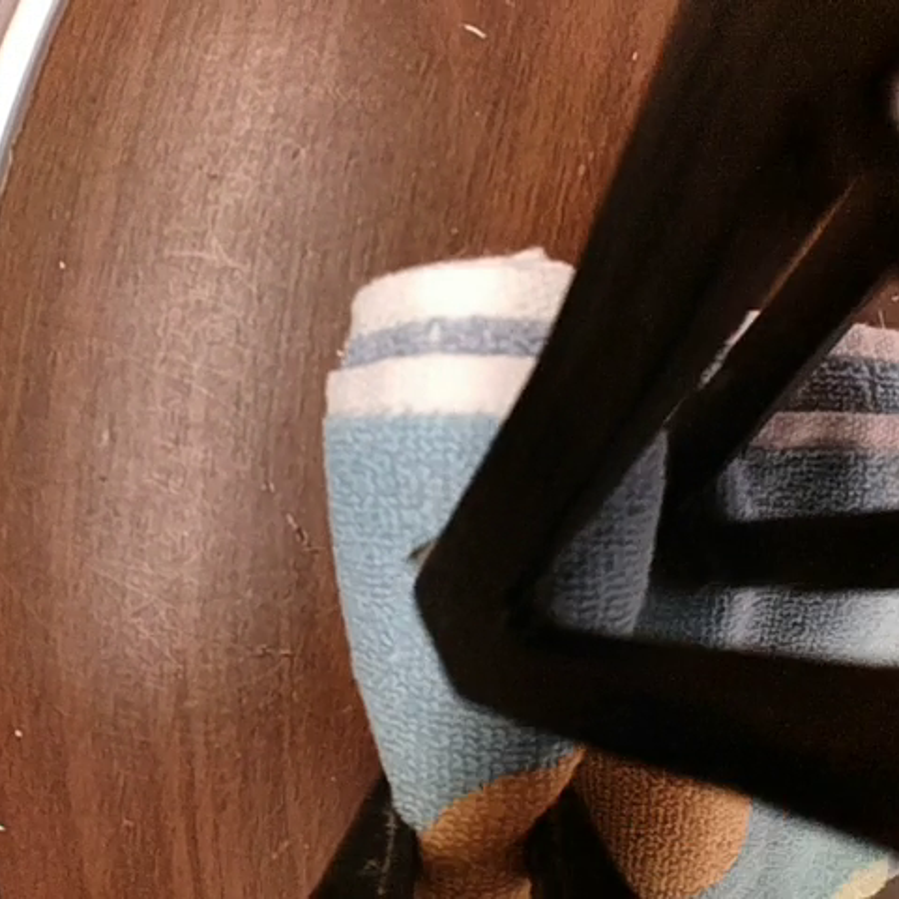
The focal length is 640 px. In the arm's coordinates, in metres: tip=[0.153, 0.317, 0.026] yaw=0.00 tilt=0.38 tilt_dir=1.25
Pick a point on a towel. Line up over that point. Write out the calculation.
Towel: at (879, 429)
Going straight down, the gripper lands at: (472, 785)
Gap right in the image: about 0.076 m
Gap up in the image: about 0.055 m
Image right, in the arm's axes = (cos(yaw), sin(yaw)) = (cos(0.00), sin(0.00)) = (1.000, 0.000)
Image up, in the arm's axes = (-sin(yaw), cos(yaw)) = (0.000, 1.000)
Move = gap right * image right + gap up * image up = 0.076 * (1.000, 0.000) + 0.055 * (0.000, 1.000) = (0.076, 0.055) m
Goal = tip + move = (0.153, 0.317) + (0.076, 0.055) = (0.229, 0.372) m
Length of the move = sqrt(0.076^2 + 0.055^2) = 0.094 m
Lined up before moving (within 0.02 m)? 0.094 >= 0.02, so no
